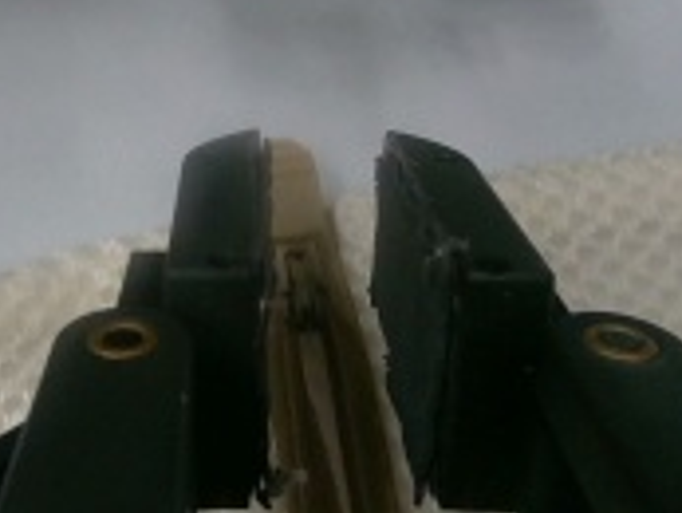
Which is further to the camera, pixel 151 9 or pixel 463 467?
pixel 151 9

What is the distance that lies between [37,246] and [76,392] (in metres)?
0.08

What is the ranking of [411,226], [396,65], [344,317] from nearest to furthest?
[411,226], [344,317], [396,65]

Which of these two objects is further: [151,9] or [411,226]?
[151,9]

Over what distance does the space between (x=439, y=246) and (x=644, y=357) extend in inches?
0.68

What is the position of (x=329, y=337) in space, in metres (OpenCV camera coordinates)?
(-0.002, 0.011, 0.119)

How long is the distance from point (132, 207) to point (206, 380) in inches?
2.71

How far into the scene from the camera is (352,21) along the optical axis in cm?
15.4

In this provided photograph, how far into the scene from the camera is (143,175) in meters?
0.14

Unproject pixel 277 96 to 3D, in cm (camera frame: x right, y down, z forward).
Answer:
(-1.1, -2.8, 14.7)

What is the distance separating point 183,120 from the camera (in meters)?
0.14

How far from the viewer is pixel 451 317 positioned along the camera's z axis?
0.223ft

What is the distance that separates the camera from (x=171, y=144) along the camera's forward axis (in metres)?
0.14

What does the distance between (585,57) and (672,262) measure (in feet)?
0.13

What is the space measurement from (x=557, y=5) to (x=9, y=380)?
0.11m

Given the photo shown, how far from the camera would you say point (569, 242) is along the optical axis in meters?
0.13

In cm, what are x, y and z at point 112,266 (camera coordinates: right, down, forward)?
(-3.4, 0.1, 12.6)

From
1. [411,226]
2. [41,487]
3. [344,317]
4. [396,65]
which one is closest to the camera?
[41,487]

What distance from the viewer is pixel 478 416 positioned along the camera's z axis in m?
0.07

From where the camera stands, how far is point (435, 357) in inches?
2.79

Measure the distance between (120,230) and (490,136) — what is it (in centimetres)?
6.3

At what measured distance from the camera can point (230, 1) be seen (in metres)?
0.15

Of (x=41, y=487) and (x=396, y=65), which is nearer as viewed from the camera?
(x=41, y=487)
